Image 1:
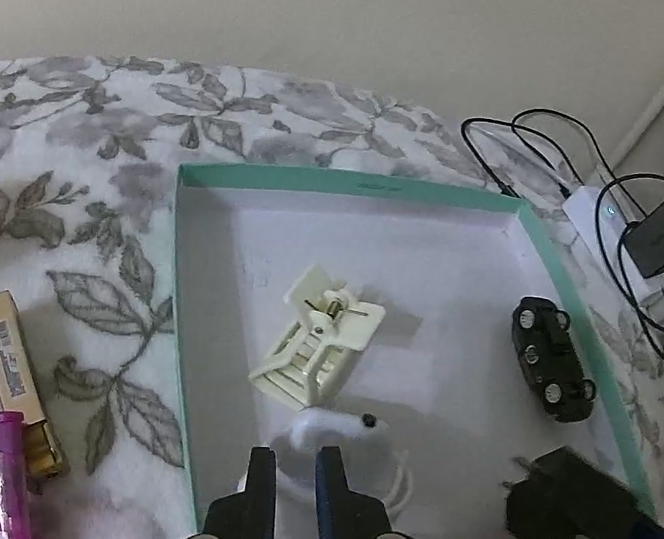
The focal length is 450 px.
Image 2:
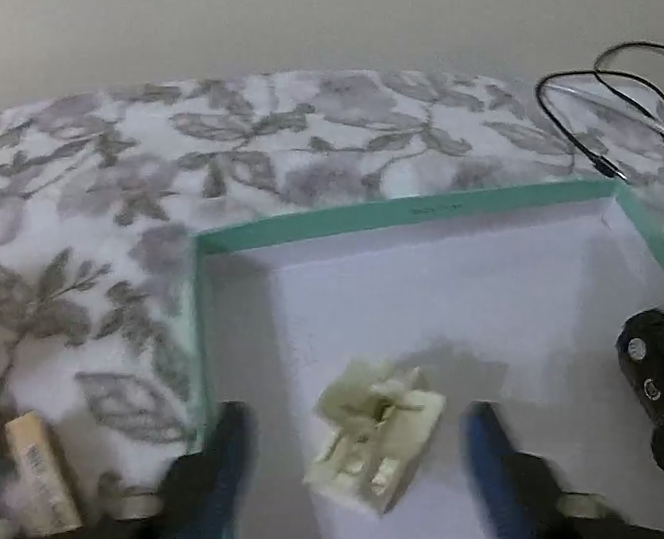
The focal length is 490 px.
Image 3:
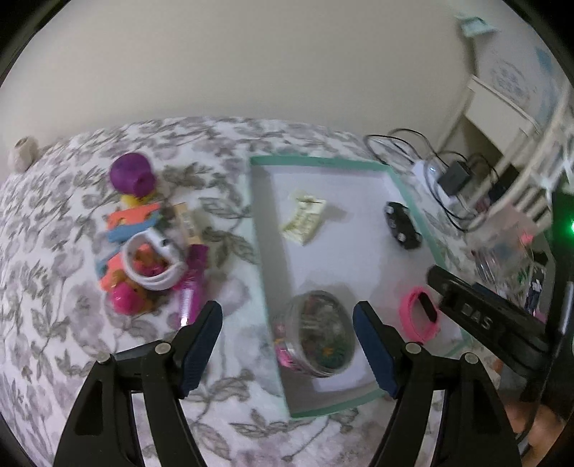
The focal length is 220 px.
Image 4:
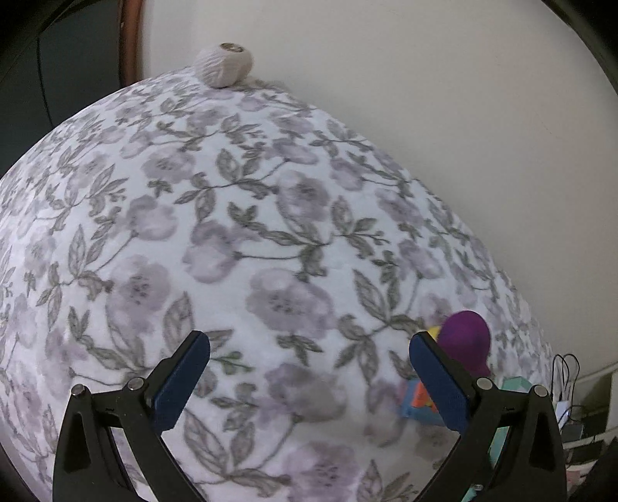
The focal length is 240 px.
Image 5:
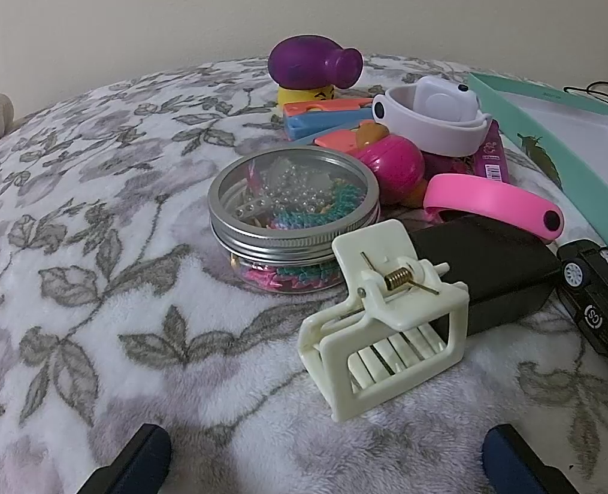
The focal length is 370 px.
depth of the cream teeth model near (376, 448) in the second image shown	13.9 cm
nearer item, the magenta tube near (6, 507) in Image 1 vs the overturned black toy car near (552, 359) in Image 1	the magenta tube
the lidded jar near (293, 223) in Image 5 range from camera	13.3 cm
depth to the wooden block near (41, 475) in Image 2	15.0 cm
